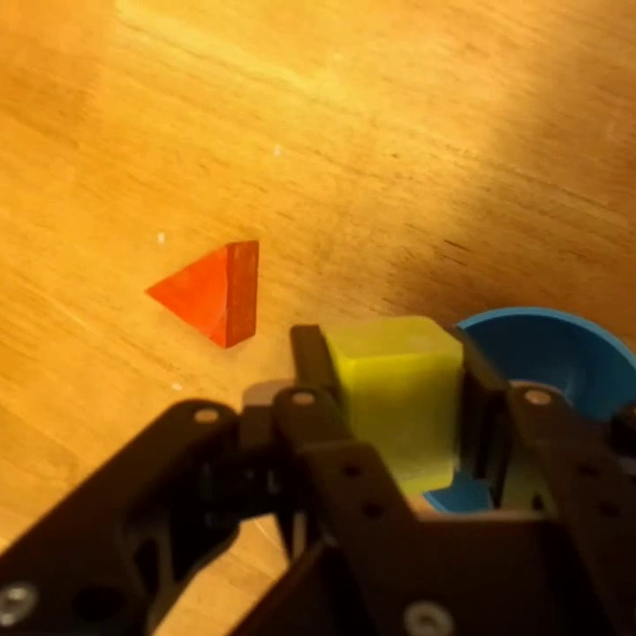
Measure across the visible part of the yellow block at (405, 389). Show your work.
Actual size ~ 4.3 cm
Edge pixels: (386, 318), (433, 489)
Size in the image = sqrt((433 - 386)**2 + (489 - 318)**2) = 177 px
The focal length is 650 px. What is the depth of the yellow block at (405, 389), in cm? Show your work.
Depth = focal length * actual size / size in the image = 650 * 4.3 / 177 = 15.8 cm
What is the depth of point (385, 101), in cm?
28.5
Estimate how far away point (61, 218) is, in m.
0.351
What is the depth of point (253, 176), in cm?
31.0
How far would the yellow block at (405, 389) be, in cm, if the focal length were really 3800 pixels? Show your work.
Depth = focal length * actual size / size in the image = 3800 * 4.3 / 177 = 92.3 cm
